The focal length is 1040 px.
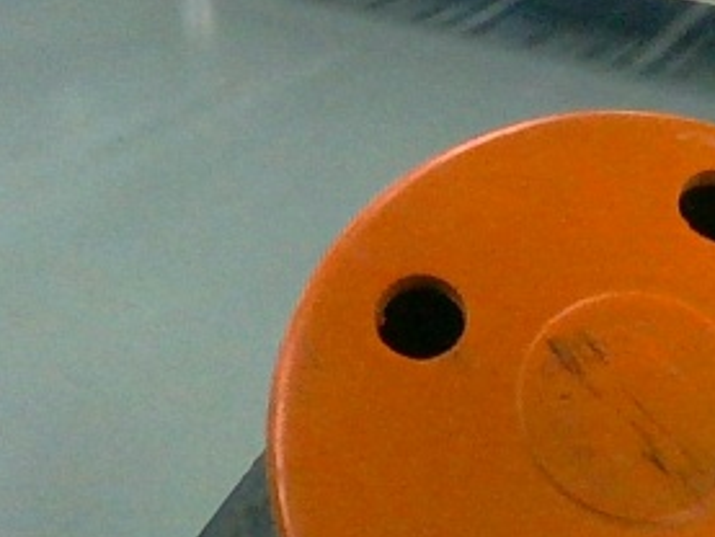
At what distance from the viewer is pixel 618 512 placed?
0.064 meters

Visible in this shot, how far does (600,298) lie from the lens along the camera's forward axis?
0.215ft

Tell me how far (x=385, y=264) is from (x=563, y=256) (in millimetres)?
12

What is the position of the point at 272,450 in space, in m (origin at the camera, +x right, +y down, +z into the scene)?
(-0.005, 0.012, 0.069)

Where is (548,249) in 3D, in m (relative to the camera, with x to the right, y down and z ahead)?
(0.012, -0.001, 0.067)

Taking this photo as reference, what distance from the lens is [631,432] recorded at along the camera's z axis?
64 millimetres

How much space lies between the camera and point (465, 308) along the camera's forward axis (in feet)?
0.219

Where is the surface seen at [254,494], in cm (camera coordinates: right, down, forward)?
(-0.7, 1.7, 7.8)

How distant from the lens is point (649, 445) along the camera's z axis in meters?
0.064

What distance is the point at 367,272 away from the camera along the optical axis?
68mm

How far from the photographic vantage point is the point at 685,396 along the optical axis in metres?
0.064

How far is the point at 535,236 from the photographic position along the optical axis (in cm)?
6.7

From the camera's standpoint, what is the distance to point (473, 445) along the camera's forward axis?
2.56 inches
